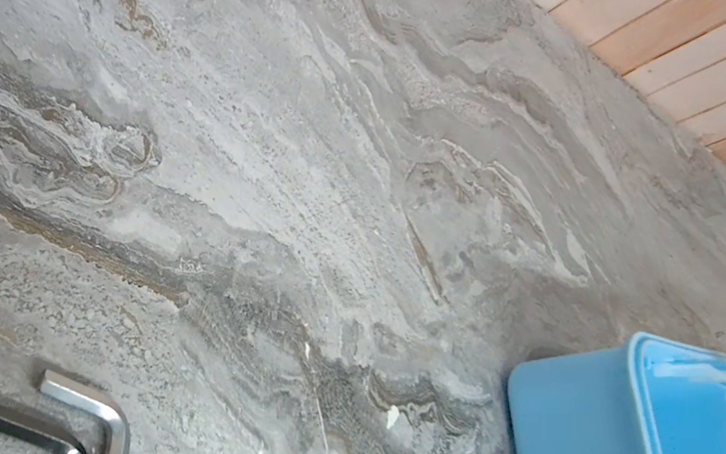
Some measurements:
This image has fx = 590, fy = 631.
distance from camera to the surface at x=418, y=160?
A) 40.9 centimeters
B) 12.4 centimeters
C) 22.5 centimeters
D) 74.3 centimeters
A)

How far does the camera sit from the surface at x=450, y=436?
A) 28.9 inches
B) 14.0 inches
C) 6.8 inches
B)

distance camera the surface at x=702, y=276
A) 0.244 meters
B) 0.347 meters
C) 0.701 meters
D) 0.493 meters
C)

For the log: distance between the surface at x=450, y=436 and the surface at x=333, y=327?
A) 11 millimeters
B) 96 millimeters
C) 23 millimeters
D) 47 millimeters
B)

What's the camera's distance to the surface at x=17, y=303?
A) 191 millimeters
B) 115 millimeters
A)

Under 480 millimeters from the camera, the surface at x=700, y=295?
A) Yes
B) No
B)

